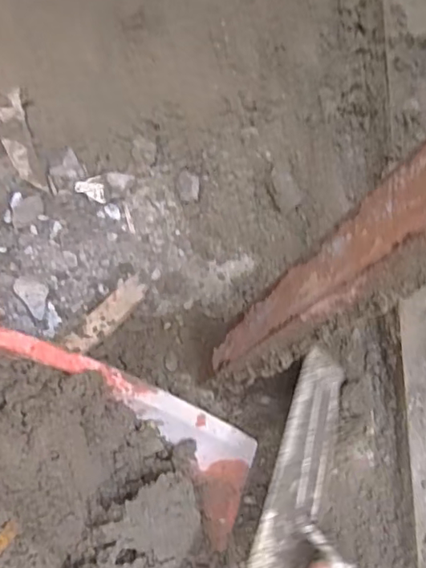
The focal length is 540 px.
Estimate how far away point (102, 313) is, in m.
0.542
